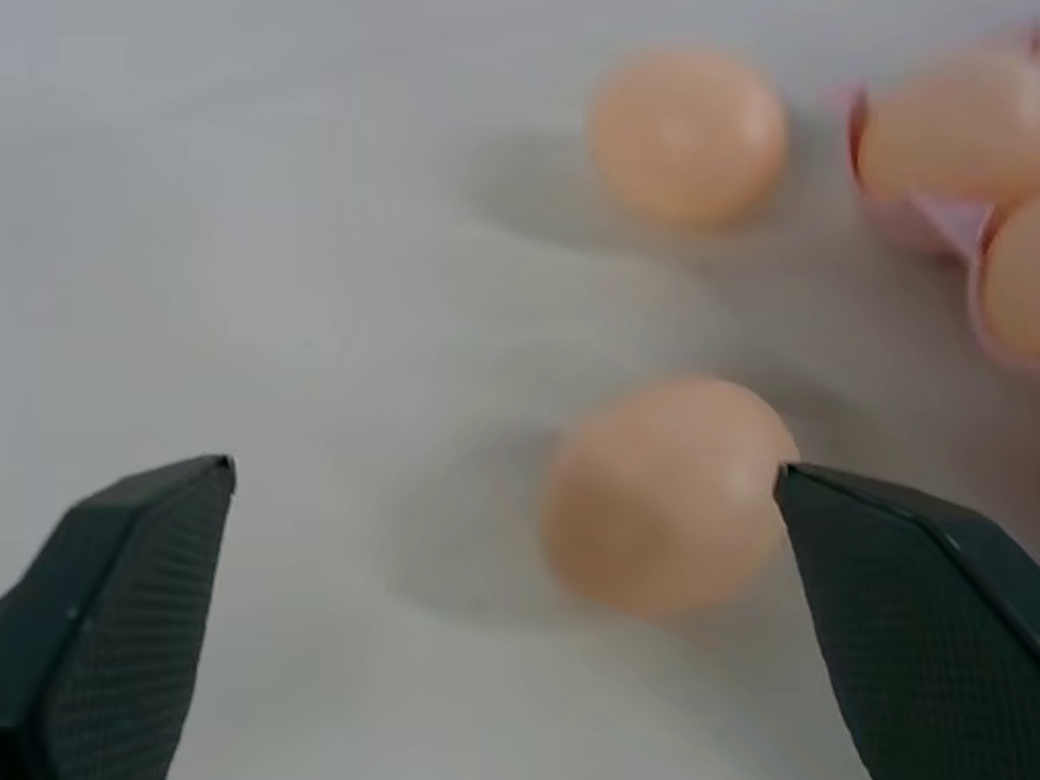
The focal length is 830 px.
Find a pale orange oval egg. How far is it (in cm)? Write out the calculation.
Position in the image: (686, 124)
Edge pixels: (589, 137), (786, 137)
Apparent size = 786 − 589 = 197 px
True size ≈ 4.7 cm
Depth = focal length × true size / apparent size = 830 × 4.7 / 197 = 19.8 cm
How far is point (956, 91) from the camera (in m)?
0.187
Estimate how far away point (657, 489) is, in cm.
14.0
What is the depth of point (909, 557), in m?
0.074
